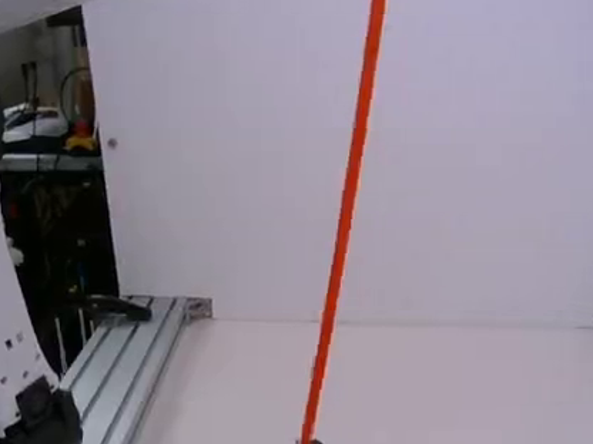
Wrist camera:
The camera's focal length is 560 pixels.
Input: Quick one: the point at (352,366) or the point at (44,236), which is farther out from the camera?
Output: The point at (44,236).
Input: How far from the camera would you say the point at (106,436) is? Roughly is fine.
Output: Around 604 mm.
Input: Ranking the point at (545,329) and the point at (516,17) by distance from the camera, which comes out farther?
Output: The point at (545,329).
Input: The point at (166,69) is how far from the camera? Roughly is fine.
Output: Around 798 mm.
Input: Next, the distance between the point at (545,329) and the point at (44,236). Roughly is fine.
Output: Around 1551 mm.
Input: Please report the distance between the lens and the point at (476,7). Roughly is fine.
Output: Around 767 mm.
